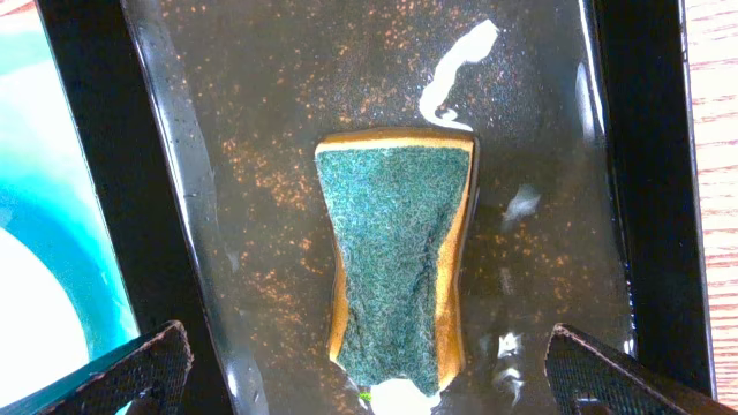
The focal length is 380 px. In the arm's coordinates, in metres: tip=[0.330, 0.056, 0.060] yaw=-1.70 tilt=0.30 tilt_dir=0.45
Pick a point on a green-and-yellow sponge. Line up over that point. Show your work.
Green-and-yellow sponge: pixel (397, 265)
Where the gripper would land: (382, 289)
Error right in the picture: about 0.004 m
Error up in the picture: about 0.009 m
Picture right, in the arm's axes = (cos(yaw), sin(yaw)) = (cos(-1.70), sin(-1.70)) = (-0.129, -0.992)
Picture up, in the arm's axes = (-sin(yaw), cos(yaw)) = (0.992, -0.129)
Move = error right * picture right + error up * picture up = 0.004 * (-0.129, -0.992) + 0.009 * (0.992, -0.129) = (0.008, -0.005) m
New position = tip + move = (0.330, 0.056) + (0.008, -0.005) = (0.338, 0.051) m
Distance to move = sqrt(0.008^2 + (-0.005)^2) = 0.009 m
Already lined up (within 0.02 m)? 0.009 < 0.02, so yes
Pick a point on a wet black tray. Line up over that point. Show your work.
Wet black tray: pixel (231, 115)
Where the gripper would land: (382, 289)
Error right in the picture: about -0.069 m
Error up in the picture: about 0.061 m
Picture right, in the arm's axes = (cos(yaw), sin(yaw)) = (cos(-1.70), sin(-1.70)) = (-0.129, -0.992)
Picture up, in the arm's axes = (-sin(yaw), cos(yaw)) = (0.992, -0.129)
Move = error right * picture right + error up * picture up = -0.069 * (-0.129, -0.992) + 0.061 * (0.992, -0.129) = (0.069, 0.061) m
New position = tip + move = (0.330, 0.056) + (0.069, 0.061) = (0.399, 0.117) m
Distance to move = sqrt(0.069^2 + 0.061^2) = 0.092 m
Already lined up (within 0.02 m)? 0.092 >= 0.02, so no
